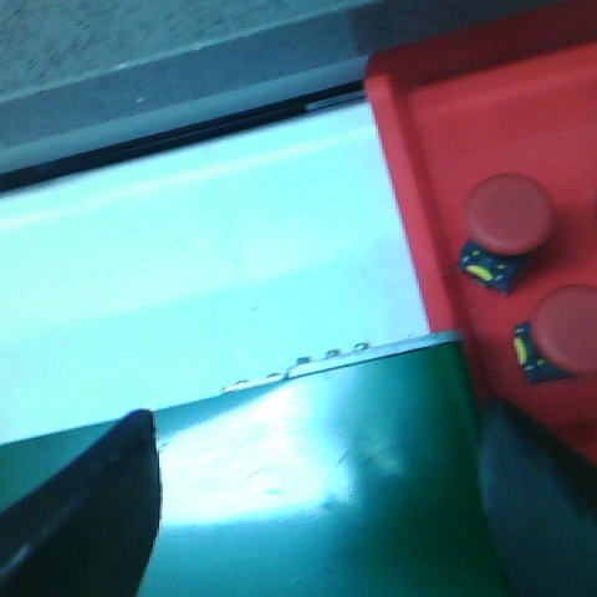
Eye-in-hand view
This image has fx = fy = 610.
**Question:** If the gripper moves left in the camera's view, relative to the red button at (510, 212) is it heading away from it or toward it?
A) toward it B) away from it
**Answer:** B

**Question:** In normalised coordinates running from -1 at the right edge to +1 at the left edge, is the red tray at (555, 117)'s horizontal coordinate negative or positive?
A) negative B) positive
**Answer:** A

